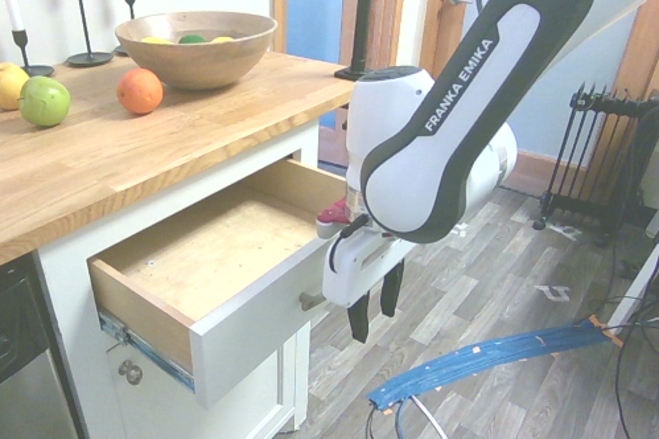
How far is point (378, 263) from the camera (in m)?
0.620
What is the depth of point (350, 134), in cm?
56.7
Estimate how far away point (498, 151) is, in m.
0.482
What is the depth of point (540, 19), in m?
0.355
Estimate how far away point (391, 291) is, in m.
0.704
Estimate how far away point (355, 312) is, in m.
0.646
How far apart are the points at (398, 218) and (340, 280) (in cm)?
14.7
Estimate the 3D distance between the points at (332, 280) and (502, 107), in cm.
27.4
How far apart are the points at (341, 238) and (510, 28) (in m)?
0.272
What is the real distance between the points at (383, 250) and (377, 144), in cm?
14.5
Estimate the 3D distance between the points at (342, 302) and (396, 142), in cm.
21.7
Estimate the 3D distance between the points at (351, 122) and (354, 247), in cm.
13.7
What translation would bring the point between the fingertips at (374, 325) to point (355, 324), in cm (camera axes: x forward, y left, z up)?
-4.3, 3.3, 1.3
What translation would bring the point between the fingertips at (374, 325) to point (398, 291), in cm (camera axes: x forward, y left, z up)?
0.2, -3.3, 4.6
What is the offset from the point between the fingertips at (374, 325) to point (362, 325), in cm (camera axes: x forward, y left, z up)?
-5.2, 2.7, 1.3
